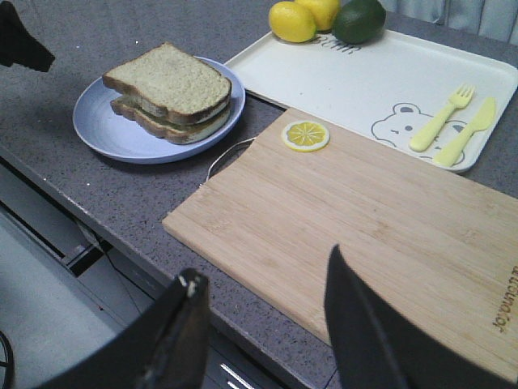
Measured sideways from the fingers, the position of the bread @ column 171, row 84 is 0.114 metres to the left.
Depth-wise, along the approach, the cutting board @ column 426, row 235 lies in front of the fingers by 0.248 metres.
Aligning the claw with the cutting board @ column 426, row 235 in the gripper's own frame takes 0.159 metres to the right and 0.110 metres down.
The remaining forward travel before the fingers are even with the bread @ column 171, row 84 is 0.421 metres.
